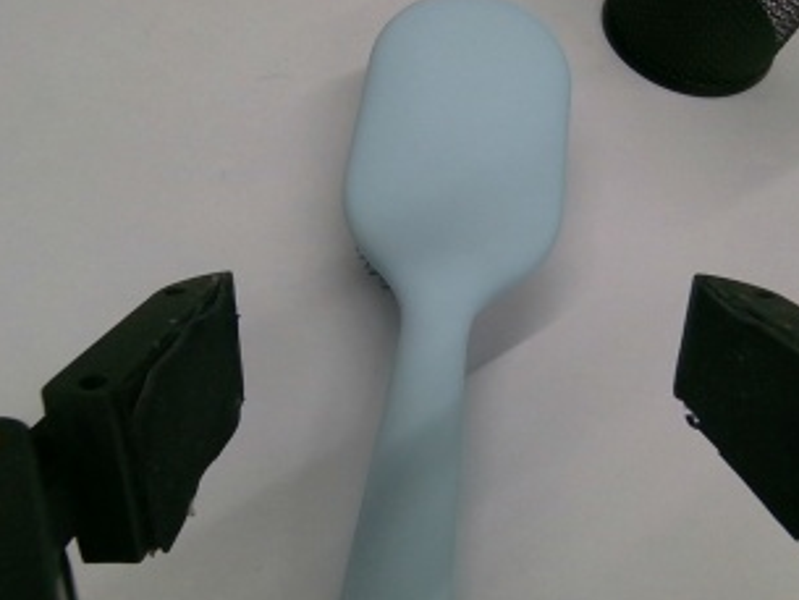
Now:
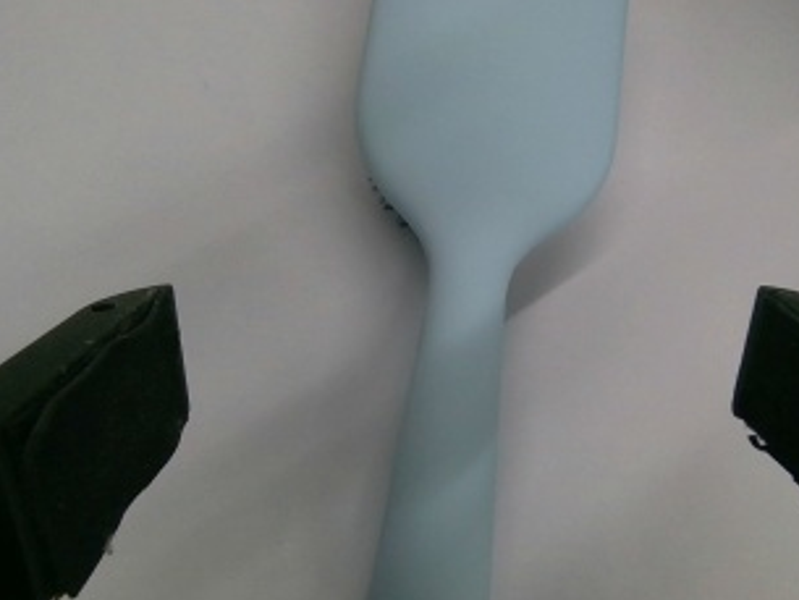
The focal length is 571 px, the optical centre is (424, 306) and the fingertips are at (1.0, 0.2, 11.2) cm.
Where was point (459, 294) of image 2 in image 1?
[426, 332]
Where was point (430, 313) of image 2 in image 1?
[399, 350]
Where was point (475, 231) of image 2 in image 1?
[439, 282]
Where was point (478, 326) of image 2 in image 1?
[442, 356]
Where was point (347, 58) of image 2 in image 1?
[342, 151]
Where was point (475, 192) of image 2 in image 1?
[439, 250]
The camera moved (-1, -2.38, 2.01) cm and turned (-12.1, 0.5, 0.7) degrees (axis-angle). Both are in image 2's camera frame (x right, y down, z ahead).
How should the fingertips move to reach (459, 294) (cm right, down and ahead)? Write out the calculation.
Same point in image 1: (426, 332)
Lens distortion: small
With the camera's turn undone = (426, 332) rotated by (12.1, -0.5, -0.7) degrees = (421, 211)
Disparity in y = 211 − 294 = -83 px
Pixels from centre = 211 − 306 = -95 px
Depth = (focal length × move down − pixels from centre × move ahead) / disparity = (571 × (-2.38) − (-95) × 2.01) / (-83) = (-1358.98 − (-190.95)) / (-83) = -1168.03 / (-83) = 14.1 cm
Right of the camera = (x − centre x) × depth / focal length = (459 − 424) × 14.1 / 571 = 0.9 cm
Down from the camera = (y − centre y) × depth / focal length = (294 − 306) × 14.1 / 571 = -0.3 cm
Offset = (right, down, depth) − fingertips = (0.9, -0.3, 14.1) − (1.0, 0.2, 11.2) = (-0.1, -0.5, 2.9) cm
Between the fingers? no
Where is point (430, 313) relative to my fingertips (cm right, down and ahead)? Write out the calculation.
Same point in image 1: (399, 350)
Lens distortion: small
With the camera's turn undone = (399, 350) rotated by (12.1, -0.5, -0.7) degrees = (394, 229)
Disparity in y = 229 − 313 = -84 px
Pixels from centre = 229 − 306 = -77 px
Depth = (focal length × move down − pixels from centre × move ahead) / disparity = (571 × (-2.38) − (-77) × 2.01) / (-84) = (-1358.98 − (-154.77)) / (-84) = -1204.21 / (-84) = 14.3 cm
Right of the camera = (x − centre x) × depth / focal length = (430 − 424) × 14.3 / 571 = 0.2 cm
Down from the camera = (y − centre y) × depth / focal length = (313 − 306) × 14.3 / 571 = 0.2 cm
Offset = (right, down, depth) − fingertips = (0.2, 0.2, 14.3) − (1.0, 0.2, 11.2) = (-0.8, 0.0, 3.1) cm
Between the fingers? no
